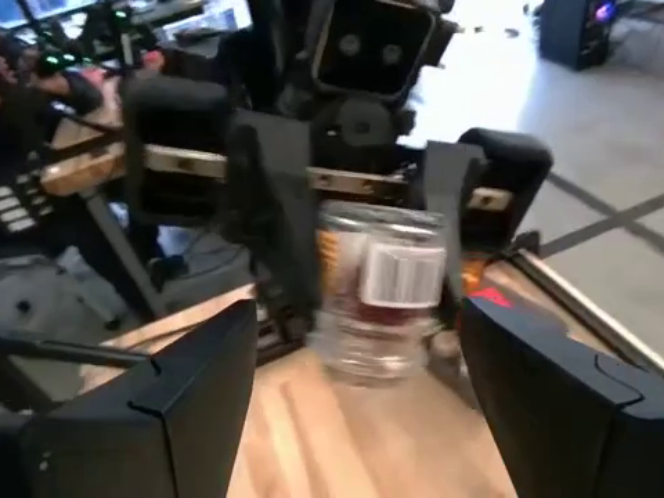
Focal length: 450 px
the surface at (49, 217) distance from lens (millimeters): 1588
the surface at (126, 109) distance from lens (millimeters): 167
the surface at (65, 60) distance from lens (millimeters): 1512
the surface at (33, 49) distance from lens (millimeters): 1505
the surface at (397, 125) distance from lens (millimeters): 207
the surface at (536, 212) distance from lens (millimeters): 2126
